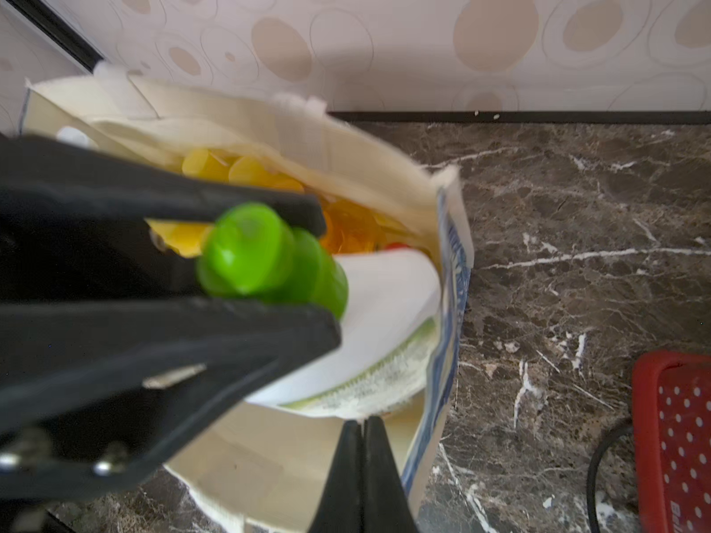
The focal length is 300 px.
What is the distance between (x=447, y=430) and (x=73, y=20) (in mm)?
905

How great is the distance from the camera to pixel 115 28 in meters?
0.554

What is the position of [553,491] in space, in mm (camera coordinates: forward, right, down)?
(308, 207, 219)

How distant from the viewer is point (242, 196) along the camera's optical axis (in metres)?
0.082

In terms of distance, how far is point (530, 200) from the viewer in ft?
1.329

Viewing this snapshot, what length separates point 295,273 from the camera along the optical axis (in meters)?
0.070

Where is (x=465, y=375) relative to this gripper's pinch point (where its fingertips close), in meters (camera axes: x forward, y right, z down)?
(0.269, 0.133, 0.075)

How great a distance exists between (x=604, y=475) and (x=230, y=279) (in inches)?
16.38

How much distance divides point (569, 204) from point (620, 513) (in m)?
0.320

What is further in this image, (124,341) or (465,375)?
(465,375)

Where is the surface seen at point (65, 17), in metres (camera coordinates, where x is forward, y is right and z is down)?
(0.565, -0.541, -0.433)

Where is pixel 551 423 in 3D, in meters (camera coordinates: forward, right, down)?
(0.326, 0.217, 0.162)

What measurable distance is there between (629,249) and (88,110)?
574 millimetres

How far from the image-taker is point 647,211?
35.9 centimetres

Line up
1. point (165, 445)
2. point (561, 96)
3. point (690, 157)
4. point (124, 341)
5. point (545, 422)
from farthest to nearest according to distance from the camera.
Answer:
point (561, 96), point (690, 157), point (545, 422), point (165, 445), point (124, 341)

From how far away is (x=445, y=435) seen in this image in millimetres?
351

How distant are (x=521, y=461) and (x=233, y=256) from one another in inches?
15.28

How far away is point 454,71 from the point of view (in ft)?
1.486

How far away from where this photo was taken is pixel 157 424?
82 mm

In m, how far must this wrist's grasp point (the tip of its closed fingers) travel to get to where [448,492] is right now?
0.321

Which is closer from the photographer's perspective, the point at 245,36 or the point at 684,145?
the point at 684,145

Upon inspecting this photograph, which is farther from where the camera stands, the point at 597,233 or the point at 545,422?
the point at 597,233

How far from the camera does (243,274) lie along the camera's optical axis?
0.214 ft

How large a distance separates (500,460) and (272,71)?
656 millimetres

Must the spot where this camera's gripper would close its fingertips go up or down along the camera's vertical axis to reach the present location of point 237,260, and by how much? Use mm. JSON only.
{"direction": "up", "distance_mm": 51}

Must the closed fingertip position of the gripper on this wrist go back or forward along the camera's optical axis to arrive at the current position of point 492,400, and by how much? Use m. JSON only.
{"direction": "forward", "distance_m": 0.253}

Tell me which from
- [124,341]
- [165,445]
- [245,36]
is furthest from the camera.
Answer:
[245,36]
